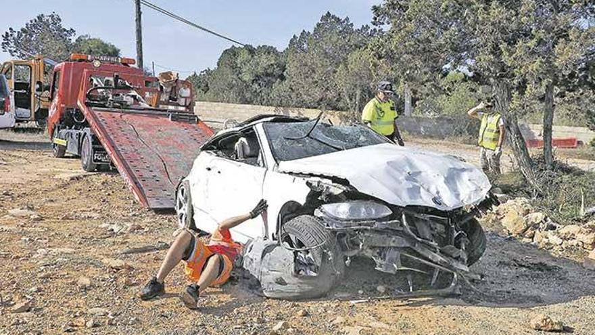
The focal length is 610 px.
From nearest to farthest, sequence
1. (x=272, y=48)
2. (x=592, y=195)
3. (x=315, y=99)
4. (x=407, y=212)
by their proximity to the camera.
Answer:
1. (x=407, y=212)
2. (x=592, y=195)
3. (x=315, y=99)
4. (x=272, y=48)

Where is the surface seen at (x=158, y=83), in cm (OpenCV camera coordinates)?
(-324, -196, 1433)

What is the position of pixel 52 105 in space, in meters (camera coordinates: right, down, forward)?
(-6.05, -1.54, 15.16)

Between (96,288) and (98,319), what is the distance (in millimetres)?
753

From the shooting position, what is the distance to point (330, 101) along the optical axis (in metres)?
38.4

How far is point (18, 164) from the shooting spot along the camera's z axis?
1405cm

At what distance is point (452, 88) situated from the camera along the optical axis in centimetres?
1577

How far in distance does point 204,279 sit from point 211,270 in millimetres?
97

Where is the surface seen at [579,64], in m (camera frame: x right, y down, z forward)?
(4.78, -1.74, 10.42)

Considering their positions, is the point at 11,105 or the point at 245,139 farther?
the point at 11,105

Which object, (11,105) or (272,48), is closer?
(11,105)

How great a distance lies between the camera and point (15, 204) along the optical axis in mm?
8977

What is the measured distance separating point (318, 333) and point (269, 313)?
1.69 ft

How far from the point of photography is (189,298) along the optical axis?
4590mm

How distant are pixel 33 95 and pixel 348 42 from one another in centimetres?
2335

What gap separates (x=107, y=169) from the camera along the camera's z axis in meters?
13.3

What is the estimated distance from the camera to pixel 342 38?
39.0m

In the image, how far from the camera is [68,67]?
14.2 metres

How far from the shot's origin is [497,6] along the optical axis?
11.0 m

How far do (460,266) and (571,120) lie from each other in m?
27.1

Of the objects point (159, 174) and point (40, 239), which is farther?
point (159, 174)

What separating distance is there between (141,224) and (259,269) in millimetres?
3418

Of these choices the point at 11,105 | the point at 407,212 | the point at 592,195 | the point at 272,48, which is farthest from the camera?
the point at 272,48
